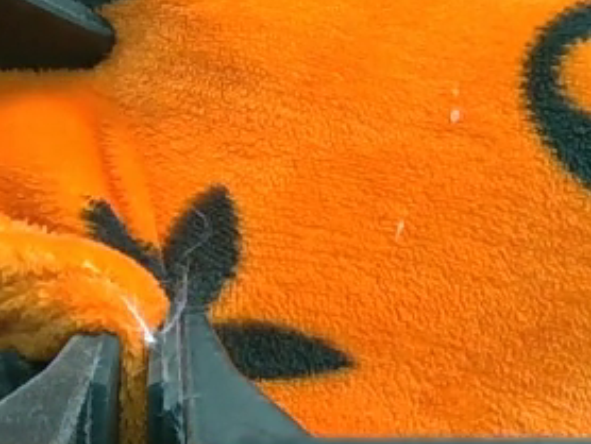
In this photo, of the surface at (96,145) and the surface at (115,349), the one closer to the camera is the surface at (115,349).
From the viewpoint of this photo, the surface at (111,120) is 0.179 metres away.
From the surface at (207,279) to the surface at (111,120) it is 0.045 metres.
